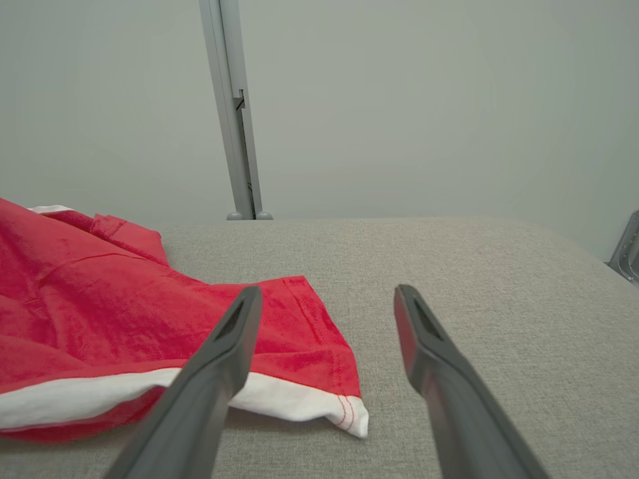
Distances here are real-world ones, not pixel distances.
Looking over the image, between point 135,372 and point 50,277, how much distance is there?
0.459 feet

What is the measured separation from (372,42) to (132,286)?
628 millimetres

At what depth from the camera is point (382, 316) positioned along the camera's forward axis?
266mm

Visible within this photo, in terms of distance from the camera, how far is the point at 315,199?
2.610 feet

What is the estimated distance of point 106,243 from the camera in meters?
0.285

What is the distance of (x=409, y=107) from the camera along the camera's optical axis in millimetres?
701

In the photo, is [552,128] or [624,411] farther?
[552,128]

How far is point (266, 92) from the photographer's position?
691 mm

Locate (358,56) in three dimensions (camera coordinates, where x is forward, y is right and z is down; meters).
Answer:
(0.662, 0.075, -0.353)

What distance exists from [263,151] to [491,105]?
491mm

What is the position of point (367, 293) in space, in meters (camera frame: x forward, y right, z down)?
(0.292, 0.043, 0.048)

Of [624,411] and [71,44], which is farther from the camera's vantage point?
[71,44]

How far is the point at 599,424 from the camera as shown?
182 mm

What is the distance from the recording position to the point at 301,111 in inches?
27.81

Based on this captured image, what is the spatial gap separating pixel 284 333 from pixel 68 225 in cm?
22.6

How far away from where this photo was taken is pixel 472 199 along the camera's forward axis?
0.790m

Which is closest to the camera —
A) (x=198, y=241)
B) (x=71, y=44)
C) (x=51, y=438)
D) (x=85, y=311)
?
(x=51, y=438)

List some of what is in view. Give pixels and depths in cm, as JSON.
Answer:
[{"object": "garment", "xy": [62, 299], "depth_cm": 24.0}]
